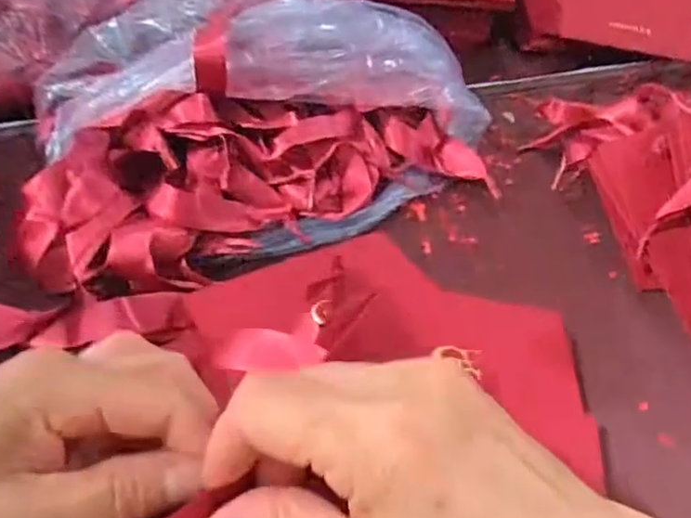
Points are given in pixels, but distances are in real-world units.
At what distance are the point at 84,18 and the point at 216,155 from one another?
0.773ft

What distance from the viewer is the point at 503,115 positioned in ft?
1.787

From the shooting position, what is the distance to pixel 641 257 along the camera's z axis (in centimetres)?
38.8

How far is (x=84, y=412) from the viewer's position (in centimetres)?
18.8

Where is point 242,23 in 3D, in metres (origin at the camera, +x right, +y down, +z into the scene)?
(-0.070, -0.162, 0.433)

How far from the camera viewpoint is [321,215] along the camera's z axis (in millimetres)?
430

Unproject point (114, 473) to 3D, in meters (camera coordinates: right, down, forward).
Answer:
(-0.068, 0.064, 0.186)

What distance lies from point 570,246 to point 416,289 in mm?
131

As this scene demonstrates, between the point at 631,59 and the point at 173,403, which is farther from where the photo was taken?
the point at 631,59

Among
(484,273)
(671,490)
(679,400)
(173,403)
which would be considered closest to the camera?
(173,403)

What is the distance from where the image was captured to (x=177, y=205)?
1.276ft

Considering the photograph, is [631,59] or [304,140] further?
[631,59]

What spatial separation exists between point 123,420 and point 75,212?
220mm

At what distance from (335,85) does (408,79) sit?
0.053 metres

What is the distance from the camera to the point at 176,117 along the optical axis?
43.3cm

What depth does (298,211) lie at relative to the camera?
428 mm

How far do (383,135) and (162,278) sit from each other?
19.8 centimetres

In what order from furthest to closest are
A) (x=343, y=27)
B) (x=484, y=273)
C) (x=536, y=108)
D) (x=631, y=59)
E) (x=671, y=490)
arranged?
1. (x=631, y=59)
2. (x=536, y=108)
3. (x=343, y=27)
4. (x=484, y=273)
5. (x=671, y=490)

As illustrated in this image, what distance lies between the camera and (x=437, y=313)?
0.347 m

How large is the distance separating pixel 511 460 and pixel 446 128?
1.206 feet

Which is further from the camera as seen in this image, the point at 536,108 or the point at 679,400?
the point at 536,108

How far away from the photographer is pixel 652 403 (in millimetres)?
342

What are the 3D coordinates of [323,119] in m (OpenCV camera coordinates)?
(-0.015, -0.101, 0.450)
